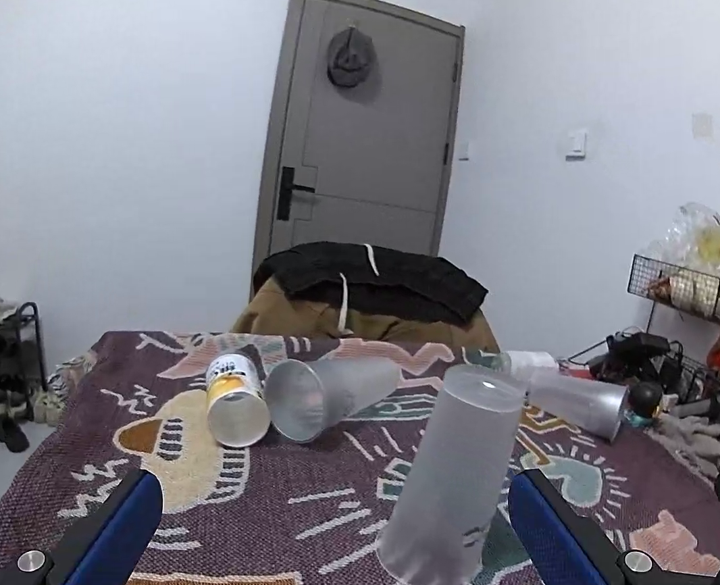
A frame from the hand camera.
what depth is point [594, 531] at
2.8 in
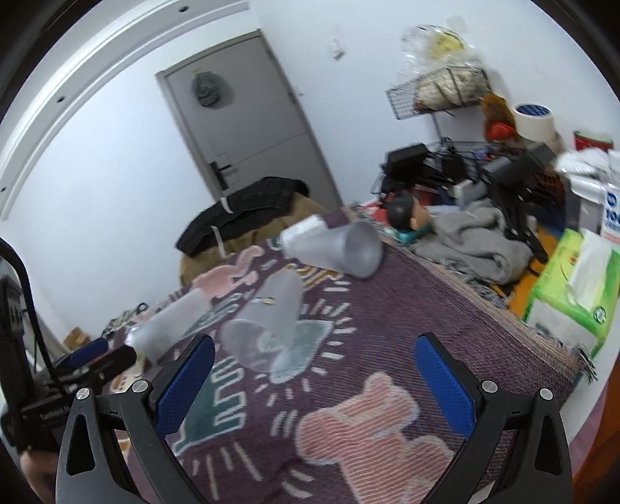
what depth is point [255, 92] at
54.5 in
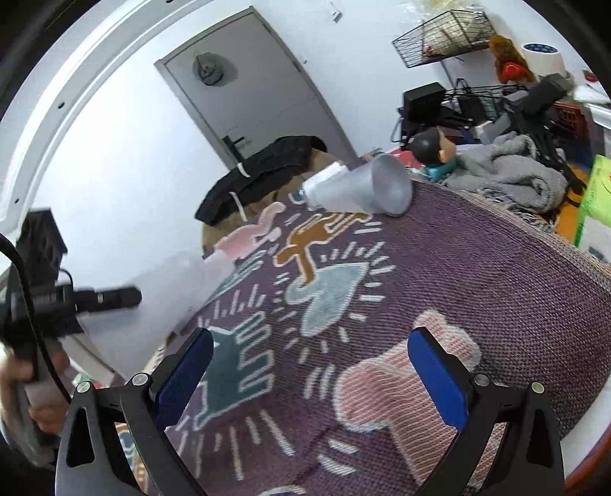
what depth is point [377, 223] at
12.7 in
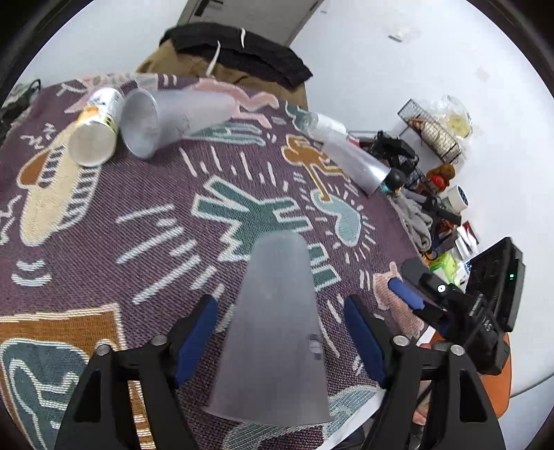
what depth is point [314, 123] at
16.7 in
